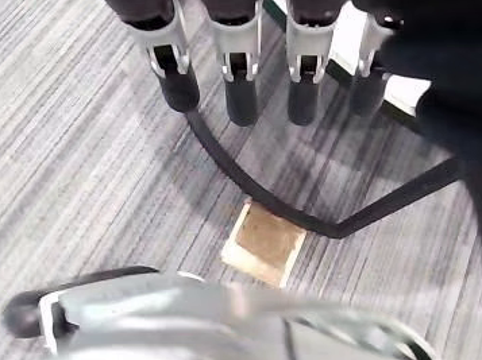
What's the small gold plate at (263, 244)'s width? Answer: I'd say 4.1 in.
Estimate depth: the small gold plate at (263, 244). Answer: Roughly 24.3 in from the viewpoint.
